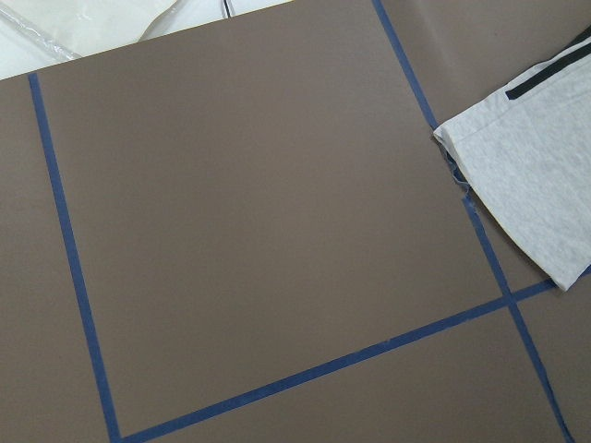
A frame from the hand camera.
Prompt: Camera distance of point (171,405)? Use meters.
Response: 0.400

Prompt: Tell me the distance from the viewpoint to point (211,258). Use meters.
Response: 0.434

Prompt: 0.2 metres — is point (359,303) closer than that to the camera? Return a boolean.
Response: False

